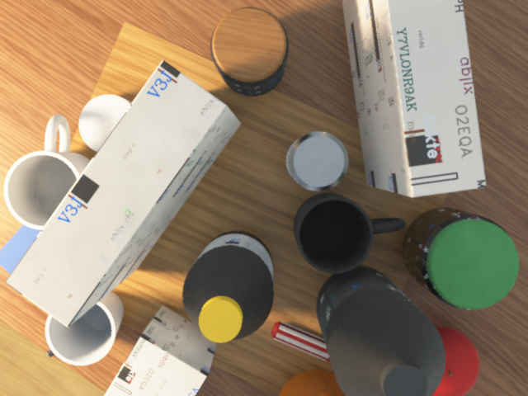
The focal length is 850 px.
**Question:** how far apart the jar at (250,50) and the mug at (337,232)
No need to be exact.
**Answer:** 24cm

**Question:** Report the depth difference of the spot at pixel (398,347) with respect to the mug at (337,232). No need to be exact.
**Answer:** -27cm

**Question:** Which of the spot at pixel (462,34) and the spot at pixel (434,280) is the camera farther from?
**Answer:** the spot at pixel (434,280)

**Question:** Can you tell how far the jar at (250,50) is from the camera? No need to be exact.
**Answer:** 73cm

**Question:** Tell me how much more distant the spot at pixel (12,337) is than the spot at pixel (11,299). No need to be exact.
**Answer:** 78cm

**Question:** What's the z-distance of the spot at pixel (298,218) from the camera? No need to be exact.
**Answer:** 82cm

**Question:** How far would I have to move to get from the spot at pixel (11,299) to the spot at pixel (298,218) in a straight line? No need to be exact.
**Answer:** 32cm

